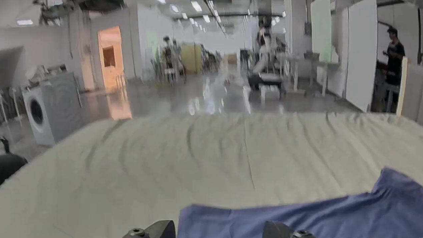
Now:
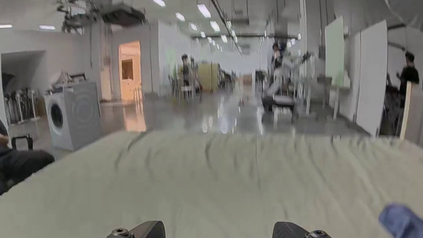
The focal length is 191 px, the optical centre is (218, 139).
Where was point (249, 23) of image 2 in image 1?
[232, 2]
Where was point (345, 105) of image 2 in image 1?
[334, 81]
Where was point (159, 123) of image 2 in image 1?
[144, 108]
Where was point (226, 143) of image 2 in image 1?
[210, 126]
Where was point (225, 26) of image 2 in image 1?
[207, 6]
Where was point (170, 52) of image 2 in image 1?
[151, 35]
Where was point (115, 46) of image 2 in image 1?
[95, 34]
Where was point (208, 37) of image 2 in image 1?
[190, 18]
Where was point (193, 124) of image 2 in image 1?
[179, 107]
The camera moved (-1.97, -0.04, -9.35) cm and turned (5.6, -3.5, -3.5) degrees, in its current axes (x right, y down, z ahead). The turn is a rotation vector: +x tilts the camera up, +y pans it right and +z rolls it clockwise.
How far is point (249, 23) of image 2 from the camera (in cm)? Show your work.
Same point in image 1: (232, 2)
Lens distortion: too large to triangulate
Depth by eye ≈ 653.2 cm
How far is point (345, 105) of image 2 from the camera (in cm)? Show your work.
Same point in image 1: (334, 81)
Lens distortion: too large to triangulate
Depth by eye ≈ 347.1 cm
